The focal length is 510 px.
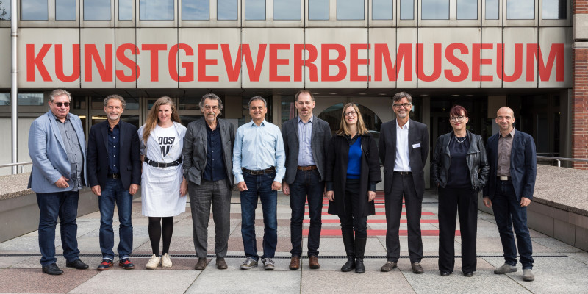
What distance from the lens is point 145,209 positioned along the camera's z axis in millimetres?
5969

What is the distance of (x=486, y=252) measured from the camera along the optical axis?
7.03m

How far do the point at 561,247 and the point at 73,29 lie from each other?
13224 mm

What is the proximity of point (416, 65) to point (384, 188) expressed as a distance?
9157mm

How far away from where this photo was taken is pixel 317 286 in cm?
525

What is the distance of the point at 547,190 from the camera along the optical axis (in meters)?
9.06

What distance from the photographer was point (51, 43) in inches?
567

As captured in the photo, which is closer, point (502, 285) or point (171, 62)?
point (502, 285)

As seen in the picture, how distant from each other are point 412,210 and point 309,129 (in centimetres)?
154

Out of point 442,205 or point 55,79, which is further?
point 55,79

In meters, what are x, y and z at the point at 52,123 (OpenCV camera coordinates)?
(-2.81, -0.28, 5.91)

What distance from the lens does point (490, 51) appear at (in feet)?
47.1

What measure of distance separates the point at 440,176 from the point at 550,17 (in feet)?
36.3

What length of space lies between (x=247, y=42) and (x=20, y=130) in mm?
7424

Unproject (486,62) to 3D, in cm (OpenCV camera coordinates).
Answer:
(545, -240, 1433)

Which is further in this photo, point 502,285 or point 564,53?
point 564,53

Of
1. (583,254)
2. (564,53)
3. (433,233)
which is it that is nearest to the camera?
(583,254)

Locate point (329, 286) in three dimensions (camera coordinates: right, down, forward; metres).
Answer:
(0.37, 1.44, 5.26)

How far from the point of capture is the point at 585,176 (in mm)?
9367

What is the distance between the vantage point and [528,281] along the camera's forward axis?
546 centimetres

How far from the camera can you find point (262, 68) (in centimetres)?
1438

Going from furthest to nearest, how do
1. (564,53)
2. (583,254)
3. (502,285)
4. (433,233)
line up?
(564,53)
(433,233)
(583,254)
(502,285)

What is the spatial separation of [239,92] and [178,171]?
9538 millimetres
